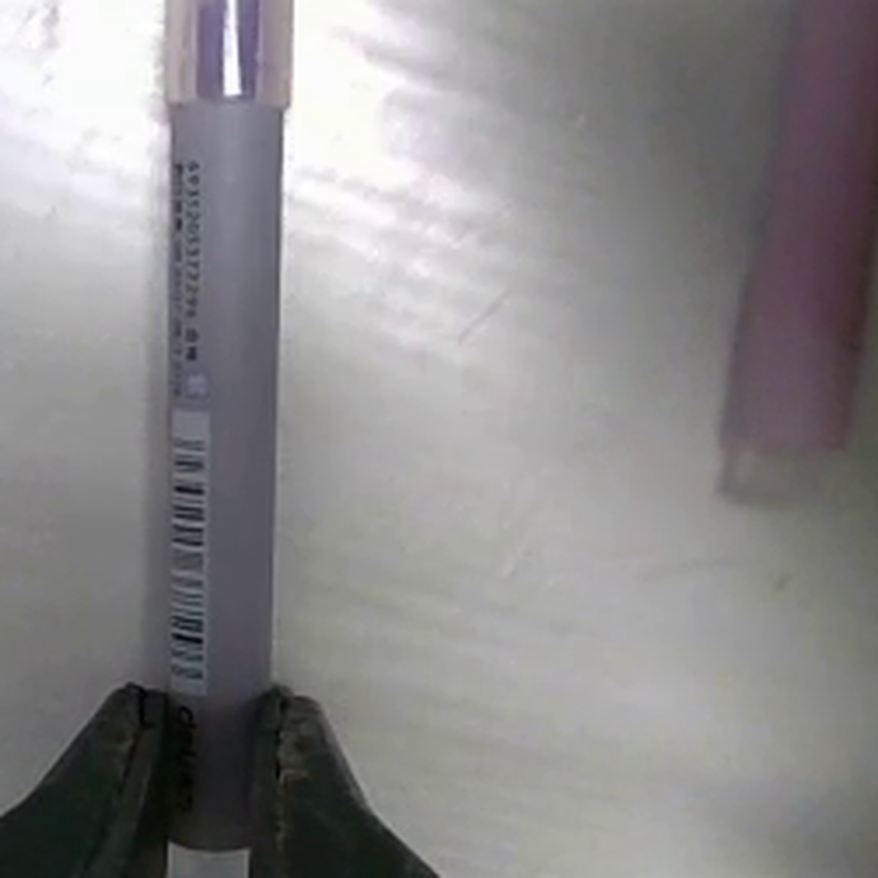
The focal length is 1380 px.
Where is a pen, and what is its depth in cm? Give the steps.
Position in the image: (218, 348)
Endpoints: (166, 282), (278, 283)
Size in pixels = √((278 - 166)² + (283 - 282)²) = 112 px
Real size ≈ 1.1 cm
Depth = focal length · real size / size in pixels = 1380 · 1.1 / 112 = 13.6 cm
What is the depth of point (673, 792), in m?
0.16
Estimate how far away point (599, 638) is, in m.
0.15
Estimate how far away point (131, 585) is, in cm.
14.9
